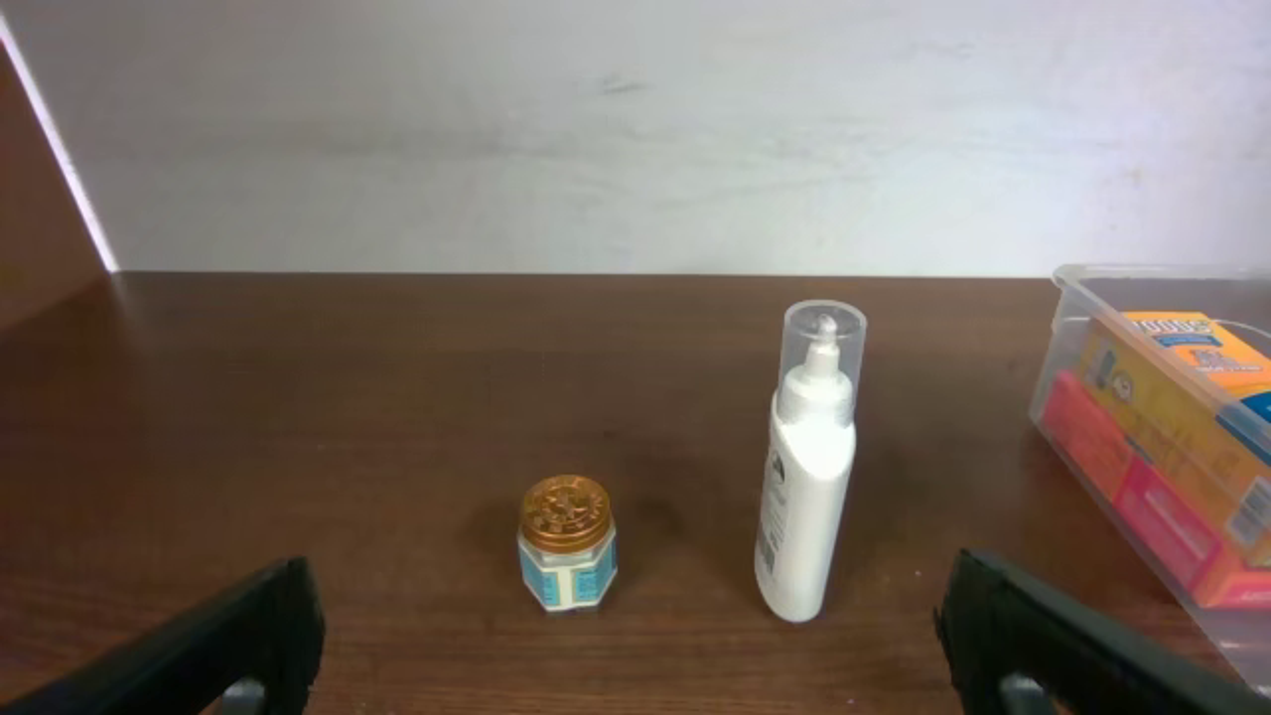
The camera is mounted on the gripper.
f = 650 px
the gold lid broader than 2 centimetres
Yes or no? Yes
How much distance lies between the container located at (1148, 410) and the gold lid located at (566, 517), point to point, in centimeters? 28.8 centimetres
